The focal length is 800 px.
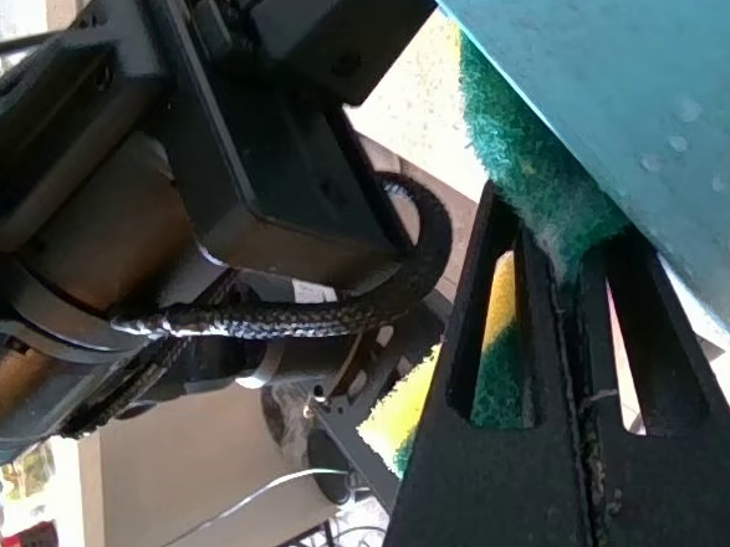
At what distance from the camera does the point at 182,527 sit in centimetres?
183.5

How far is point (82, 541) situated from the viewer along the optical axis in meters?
1.68

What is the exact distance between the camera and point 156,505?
183.0cm

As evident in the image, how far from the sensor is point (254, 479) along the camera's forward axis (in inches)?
79.50

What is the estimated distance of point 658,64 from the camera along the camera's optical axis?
0.319 ft

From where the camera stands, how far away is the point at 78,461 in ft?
5.28

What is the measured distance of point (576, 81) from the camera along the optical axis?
0.325 feet

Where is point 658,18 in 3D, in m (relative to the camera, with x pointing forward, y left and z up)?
(0.097, -0.038, 0.033)

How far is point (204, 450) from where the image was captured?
1.99m

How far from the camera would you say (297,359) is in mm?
613
